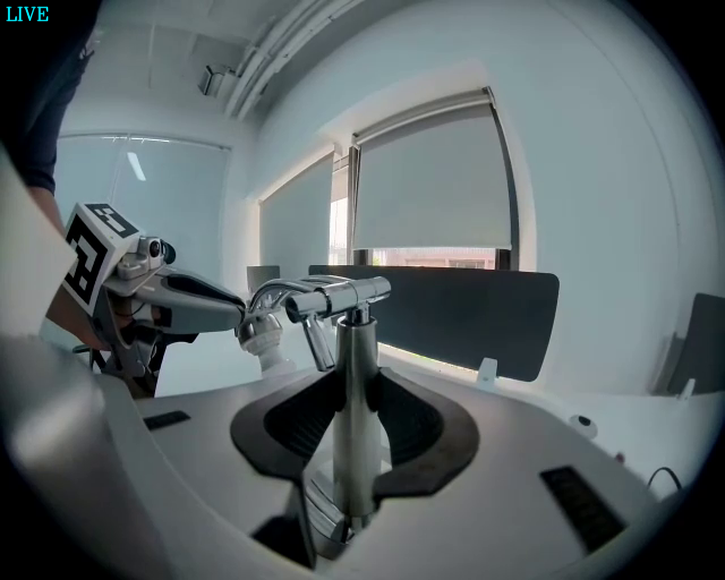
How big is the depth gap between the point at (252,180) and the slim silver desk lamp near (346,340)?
roughly 1356 mm
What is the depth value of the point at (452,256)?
roughly 701 mm
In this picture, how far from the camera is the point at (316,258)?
roughly 1031 mm
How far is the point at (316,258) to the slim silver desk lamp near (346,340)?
roughly 1000 mm
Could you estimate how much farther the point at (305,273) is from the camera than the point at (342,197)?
roughly 182 mm
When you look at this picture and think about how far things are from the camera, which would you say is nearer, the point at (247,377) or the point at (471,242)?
the point at (247,377)
